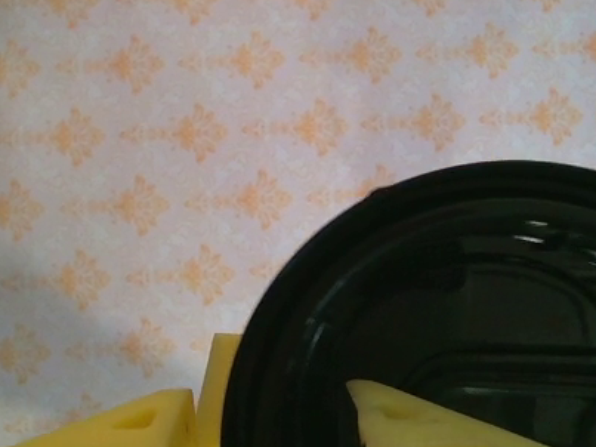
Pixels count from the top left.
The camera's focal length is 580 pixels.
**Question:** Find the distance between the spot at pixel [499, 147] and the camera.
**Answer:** 60.8 centimetres.

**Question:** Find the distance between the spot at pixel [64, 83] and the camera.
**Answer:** 56.7 centimetres.

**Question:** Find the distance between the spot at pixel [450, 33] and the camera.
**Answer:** 60.3 centimetres.

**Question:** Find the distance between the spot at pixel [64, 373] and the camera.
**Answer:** 56.7 centimetres.

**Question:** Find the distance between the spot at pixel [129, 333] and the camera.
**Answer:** 57.3 centimetres.

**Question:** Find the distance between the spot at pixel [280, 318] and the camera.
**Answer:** 9.0 centimetres.

